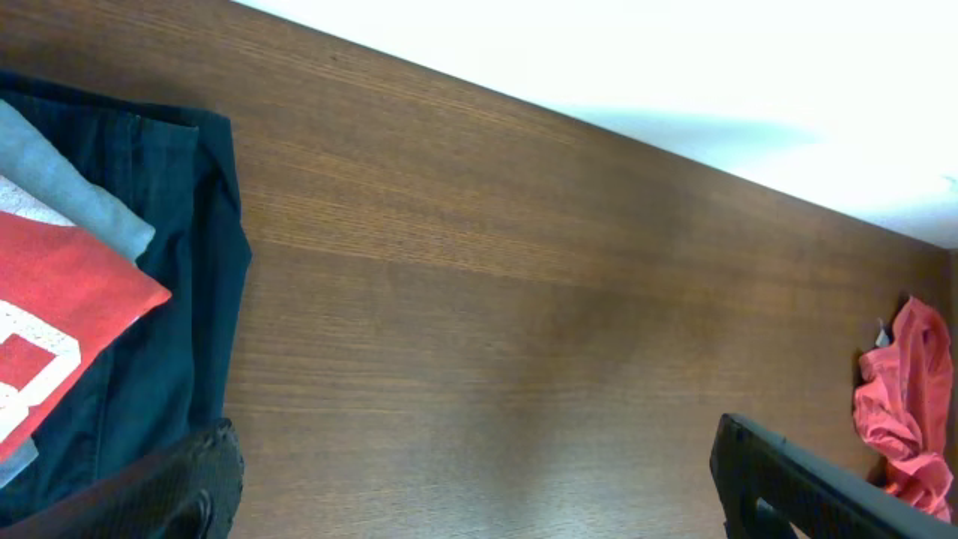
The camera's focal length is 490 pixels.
Is the gripper more to the left than the dark navy garment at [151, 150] is?
nope
How far do you have to raise or lower the gripper, in its own frame, to point straight at the dark navy garment?
up by 22 mm
Quick check: fingertips to the dark navy garment, along the approach axis, how far?
163 mm
